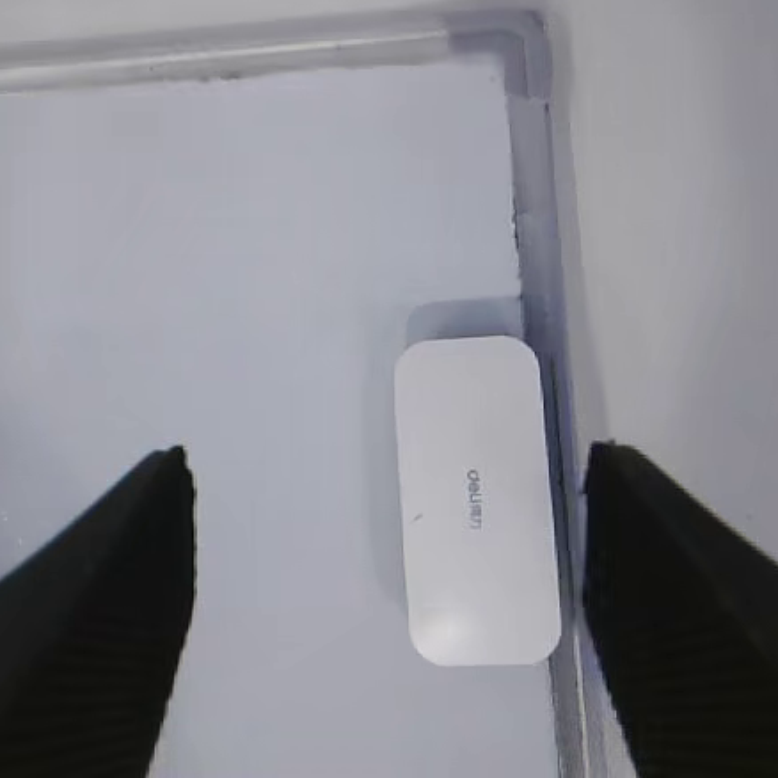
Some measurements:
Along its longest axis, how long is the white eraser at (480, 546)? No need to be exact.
I make the white eraser at (480, 546) about 13 cm.
